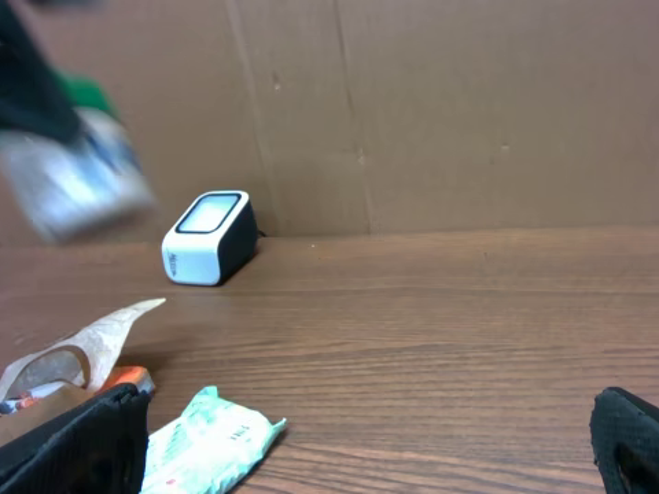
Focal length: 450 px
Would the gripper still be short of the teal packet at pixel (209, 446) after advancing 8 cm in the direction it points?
yes
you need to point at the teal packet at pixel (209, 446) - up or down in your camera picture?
down
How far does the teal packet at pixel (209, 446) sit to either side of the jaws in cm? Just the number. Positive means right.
-11.9
